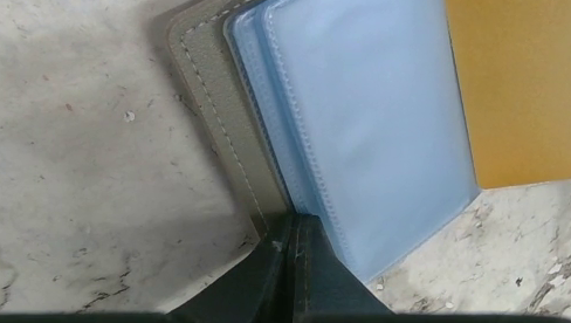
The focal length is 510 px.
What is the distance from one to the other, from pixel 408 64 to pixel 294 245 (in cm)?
5.8

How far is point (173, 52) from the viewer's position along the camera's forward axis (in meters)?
0.117

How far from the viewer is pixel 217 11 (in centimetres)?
11.5

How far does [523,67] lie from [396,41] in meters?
0.040

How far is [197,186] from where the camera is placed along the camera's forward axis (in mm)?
137

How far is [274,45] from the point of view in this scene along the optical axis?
0.115 m

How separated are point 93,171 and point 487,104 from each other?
11.0 centimetres

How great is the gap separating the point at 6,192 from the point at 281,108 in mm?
65

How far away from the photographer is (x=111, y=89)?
0.117m

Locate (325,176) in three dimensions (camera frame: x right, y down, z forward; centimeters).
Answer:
(1.1, 0.4, 13.7)

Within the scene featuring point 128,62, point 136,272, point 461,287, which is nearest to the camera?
point 128,62

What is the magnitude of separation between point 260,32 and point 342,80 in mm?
25

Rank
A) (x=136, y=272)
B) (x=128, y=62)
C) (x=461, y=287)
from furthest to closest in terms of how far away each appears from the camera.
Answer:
(x=461, y=287) → (x=136, y=272) → (x=128, y=62)

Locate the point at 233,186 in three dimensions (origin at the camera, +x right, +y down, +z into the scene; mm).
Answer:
(-14, 7, 140)

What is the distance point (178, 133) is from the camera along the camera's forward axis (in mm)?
128

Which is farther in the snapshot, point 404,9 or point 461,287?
point 461,287

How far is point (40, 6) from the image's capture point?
0.343 feet

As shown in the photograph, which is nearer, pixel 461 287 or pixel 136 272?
pixel 136 272

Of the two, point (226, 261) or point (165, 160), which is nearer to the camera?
point (165, 160)

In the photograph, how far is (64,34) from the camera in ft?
0.356

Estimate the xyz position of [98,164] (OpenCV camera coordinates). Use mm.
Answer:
(-44, 1, 123)

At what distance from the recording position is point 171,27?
0.376 ft
